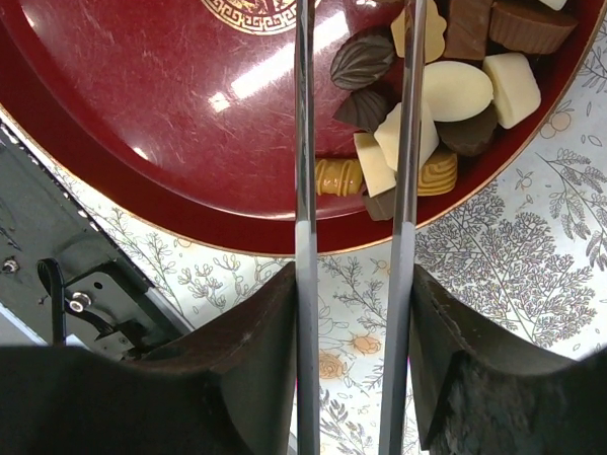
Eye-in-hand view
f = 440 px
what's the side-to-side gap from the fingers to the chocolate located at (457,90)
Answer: right by 4.7 centimetres
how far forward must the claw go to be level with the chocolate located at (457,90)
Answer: roughly 9.3 centimetres
